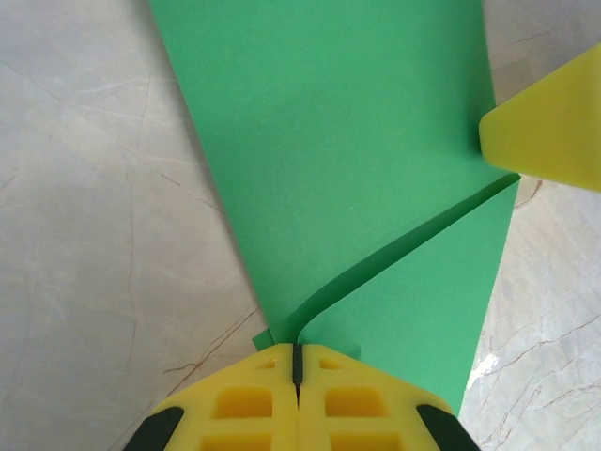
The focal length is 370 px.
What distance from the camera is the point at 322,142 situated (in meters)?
0.095

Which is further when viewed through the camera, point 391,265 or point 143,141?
point 391,265

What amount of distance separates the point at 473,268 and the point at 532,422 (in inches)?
2.59

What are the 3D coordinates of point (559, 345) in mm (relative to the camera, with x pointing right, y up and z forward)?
(99, -44, 136)

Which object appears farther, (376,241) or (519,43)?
(519,43)

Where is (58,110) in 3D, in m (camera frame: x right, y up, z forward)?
(-0.048, 0.024, 0.074)

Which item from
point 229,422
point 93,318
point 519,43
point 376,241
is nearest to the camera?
point 229,422

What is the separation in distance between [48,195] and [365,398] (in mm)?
74

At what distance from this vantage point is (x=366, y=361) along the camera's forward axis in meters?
0.103

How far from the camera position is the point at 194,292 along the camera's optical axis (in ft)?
0.280

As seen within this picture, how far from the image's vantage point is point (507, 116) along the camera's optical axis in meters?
0.100

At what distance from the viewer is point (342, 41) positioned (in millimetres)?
96

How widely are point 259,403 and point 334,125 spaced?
0.068 metres

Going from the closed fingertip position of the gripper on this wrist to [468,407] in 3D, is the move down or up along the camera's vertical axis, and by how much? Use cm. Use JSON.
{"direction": "down", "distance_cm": 2.4}

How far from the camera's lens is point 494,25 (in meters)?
0.119

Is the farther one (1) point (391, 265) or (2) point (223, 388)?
(1) point (391, 265)

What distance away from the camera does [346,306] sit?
99 mm

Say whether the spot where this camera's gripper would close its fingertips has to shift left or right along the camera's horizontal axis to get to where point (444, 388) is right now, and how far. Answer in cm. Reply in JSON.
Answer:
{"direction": "right", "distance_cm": 4.6}

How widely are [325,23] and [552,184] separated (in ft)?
0.331

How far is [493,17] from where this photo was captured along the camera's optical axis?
0.389 ft

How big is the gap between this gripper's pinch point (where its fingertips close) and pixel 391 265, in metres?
0.038

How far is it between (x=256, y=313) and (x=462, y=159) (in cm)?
7.8

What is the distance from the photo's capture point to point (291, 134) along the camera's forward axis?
92 mm

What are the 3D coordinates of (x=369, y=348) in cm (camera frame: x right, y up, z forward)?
(2.1, -3.4, 10.3)

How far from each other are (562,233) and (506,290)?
0.115 feet

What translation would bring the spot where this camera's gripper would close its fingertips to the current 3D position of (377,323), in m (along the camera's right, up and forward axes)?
(0.022, 0.008, 0.011)

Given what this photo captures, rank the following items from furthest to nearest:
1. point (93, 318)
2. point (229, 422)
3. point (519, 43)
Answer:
point (519, 43), point (93, 318), point (229, 422)
